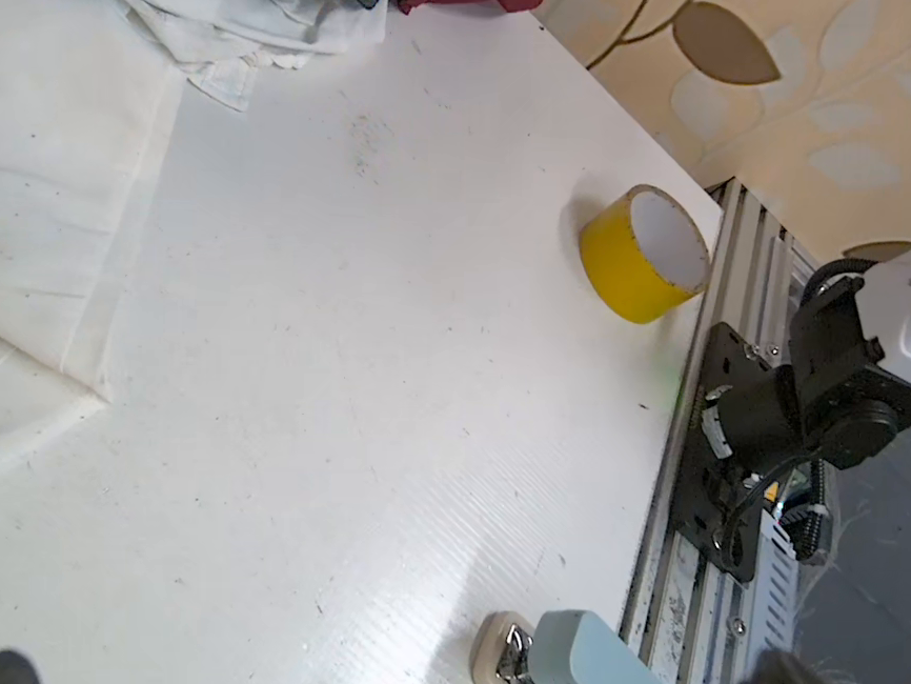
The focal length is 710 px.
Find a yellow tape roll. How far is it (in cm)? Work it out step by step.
Pixel: (647, 255)
Edges: (608, 205), (679, 306)
Size in pixels = √((679 − 608)² + (306 − 205)²) = 123 px
Real size ≈ 8.6 cm
Distance from the camera = focal length × real size / size in pixels = 710 × 8.6 / 123 = 49.6 cm
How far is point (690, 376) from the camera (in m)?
0.55
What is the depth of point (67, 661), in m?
0.27
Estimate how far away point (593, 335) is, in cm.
51.3
